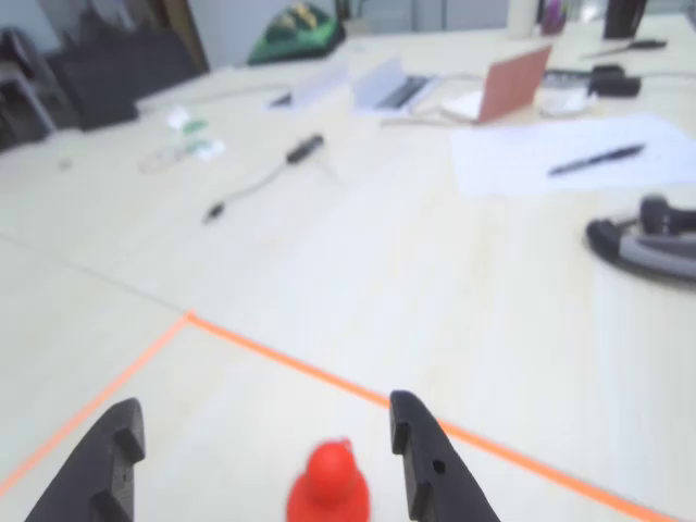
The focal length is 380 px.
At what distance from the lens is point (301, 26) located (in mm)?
1143
